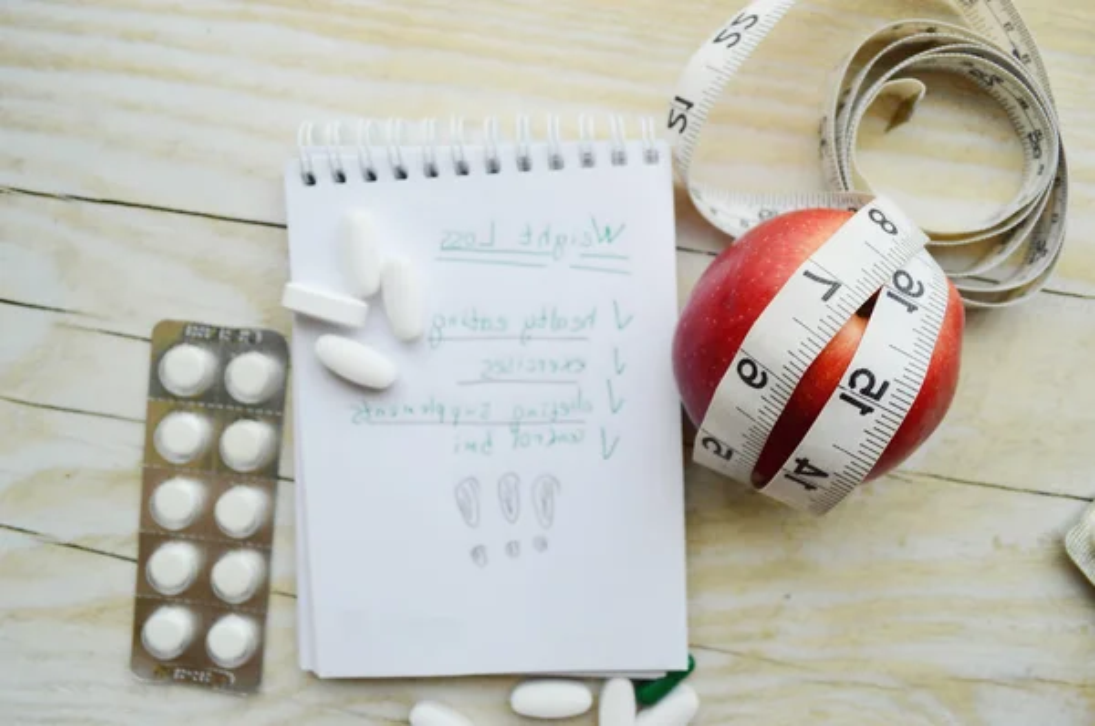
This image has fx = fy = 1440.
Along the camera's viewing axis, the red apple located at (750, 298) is 34.2 cm out.
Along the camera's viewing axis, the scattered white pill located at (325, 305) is 38.3 cm out.
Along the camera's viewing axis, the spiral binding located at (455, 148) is 38.6 cm out.
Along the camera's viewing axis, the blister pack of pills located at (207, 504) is 39.7 cm out.
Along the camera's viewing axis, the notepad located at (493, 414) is 39.0 cm out.
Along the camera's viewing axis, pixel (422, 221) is 39.0 cm out.
